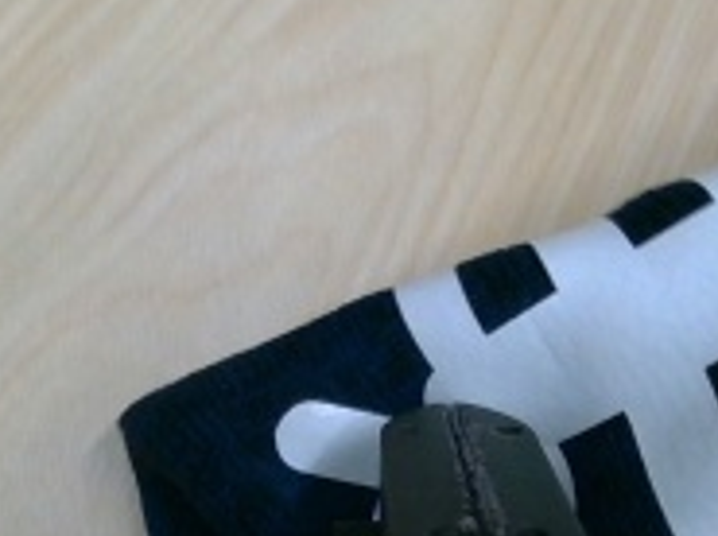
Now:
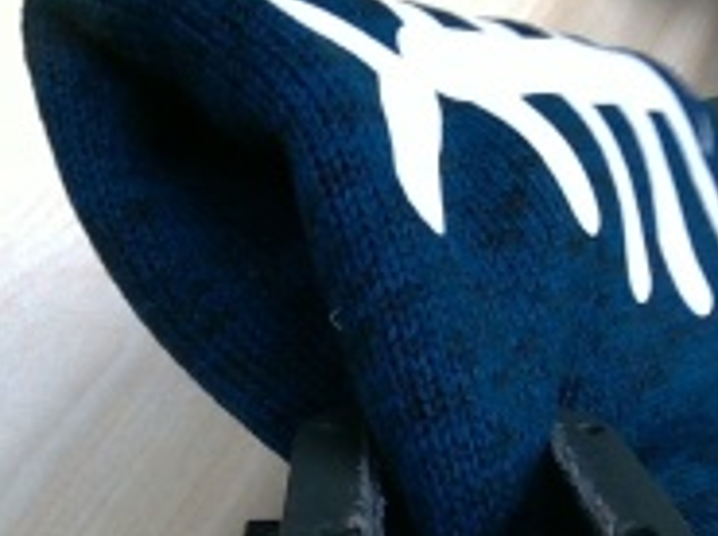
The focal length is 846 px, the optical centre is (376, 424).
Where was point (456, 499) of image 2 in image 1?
moved
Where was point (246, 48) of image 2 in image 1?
moved
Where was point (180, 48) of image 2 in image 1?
moved
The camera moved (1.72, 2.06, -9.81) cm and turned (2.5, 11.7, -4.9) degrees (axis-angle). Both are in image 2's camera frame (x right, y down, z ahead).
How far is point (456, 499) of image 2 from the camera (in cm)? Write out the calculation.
In image 1: it moved, so can't triangulate
Estimated depth ≈ 9.0 cm
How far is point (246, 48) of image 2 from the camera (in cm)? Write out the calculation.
In image 1: it moved, so can't triangulate
Estimated depth ≈ 9.0 cm
